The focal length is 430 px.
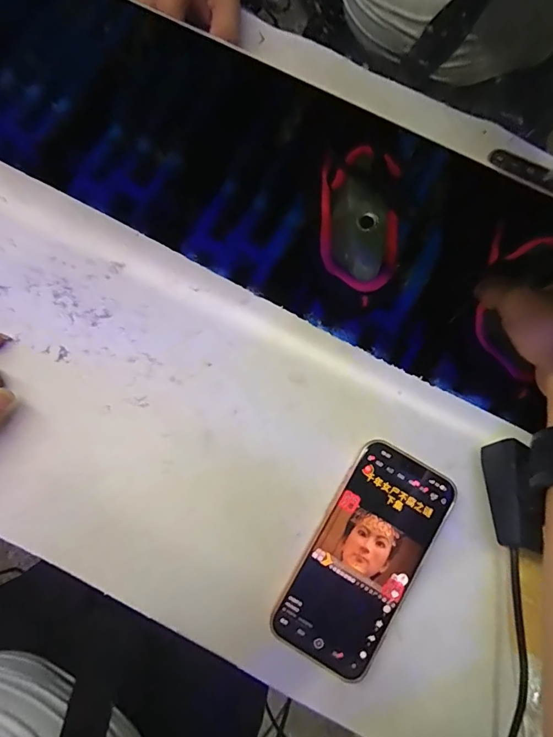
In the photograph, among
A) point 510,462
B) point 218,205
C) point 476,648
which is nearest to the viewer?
point 510,462

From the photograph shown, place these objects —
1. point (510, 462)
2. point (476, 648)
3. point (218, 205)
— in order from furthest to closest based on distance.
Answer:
point (218, 205)
point (476, 648)
point (510, 462)

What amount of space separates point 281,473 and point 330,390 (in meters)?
0.076

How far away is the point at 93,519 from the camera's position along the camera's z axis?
0.346 meters

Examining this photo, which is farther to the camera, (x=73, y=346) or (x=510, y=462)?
(x=73, y=346)

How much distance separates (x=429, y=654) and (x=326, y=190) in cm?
37.6

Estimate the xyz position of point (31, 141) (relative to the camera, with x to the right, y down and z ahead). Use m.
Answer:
(-0.263, -0.244, 0.464)

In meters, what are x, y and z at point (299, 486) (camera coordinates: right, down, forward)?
(0.018, 0.093, 0.339)

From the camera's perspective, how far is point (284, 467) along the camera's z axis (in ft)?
1.114

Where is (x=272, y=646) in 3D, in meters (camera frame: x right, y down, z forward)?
(-0.003, 0.204, 0.317)

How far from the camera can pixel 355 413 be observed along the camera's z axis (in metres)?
0.340

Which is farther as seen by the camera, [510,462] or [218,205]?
[218,205]

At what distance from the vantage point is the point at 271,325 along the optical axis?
362 millimetres

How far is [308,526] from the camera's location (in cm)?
33.6

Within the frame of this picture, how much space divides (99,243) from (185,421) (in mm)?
175

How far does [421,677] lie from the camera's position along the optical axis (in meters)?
0.324

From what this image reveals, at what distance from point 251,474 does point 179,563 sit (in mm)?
88

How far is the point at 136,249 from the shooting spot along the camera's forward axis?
37.6 cm

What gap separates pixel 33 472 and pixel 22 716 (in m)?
0.179

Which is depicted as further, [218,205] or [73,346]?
[218,205]

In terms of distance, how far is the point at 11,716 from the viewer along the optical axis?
320 mm

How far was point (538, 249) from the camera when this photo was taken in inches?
13.05

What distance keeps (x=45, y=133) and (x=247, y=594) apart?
499 millimetres
